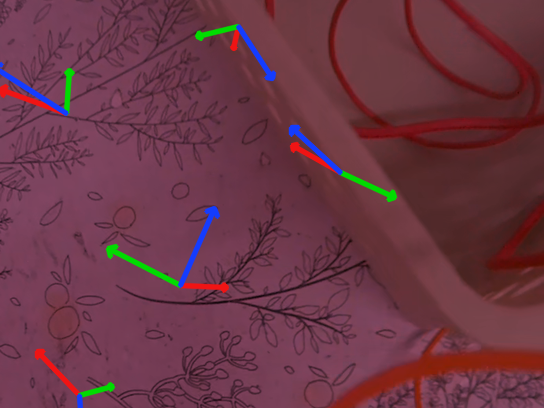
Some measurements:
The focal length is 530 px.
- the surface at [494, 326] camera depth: 8.8 centimeters
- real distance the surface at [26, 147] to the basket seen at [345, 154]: 14.8 centimeters
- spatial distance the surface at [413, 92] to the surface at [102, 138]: 10.7 centimeters
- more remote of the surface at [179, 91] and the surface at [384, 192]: The surface at [179, 91]
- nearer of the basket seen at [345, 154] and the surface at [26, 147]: The basket seen at [345, 154]
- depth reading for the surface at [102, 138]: 19.6 centimeters
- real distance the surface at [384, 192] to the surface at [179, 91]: 12.0 centimeters
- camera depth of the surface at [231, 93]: 19.5 centimeters
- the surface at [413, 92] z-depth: 18.5 centimeters
